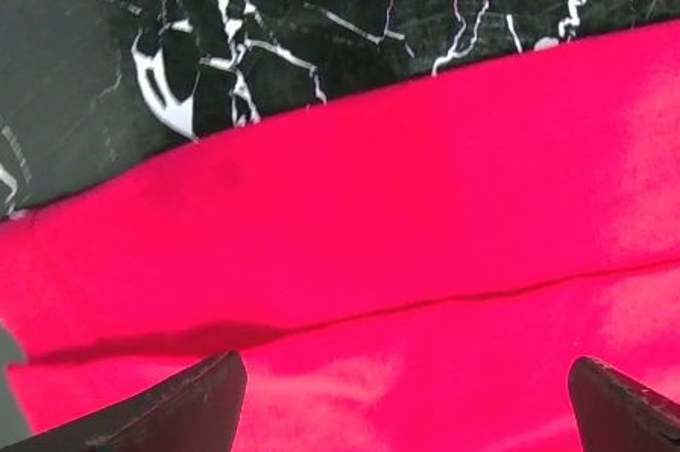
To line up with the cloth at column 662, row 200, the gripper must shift right.
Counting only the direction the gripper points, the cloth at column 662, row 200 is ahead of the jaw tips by 78 mm.
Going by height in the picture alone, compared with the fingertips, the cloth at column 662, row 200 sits higher.
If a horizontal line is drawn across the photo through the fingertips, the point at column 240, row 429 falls below it.
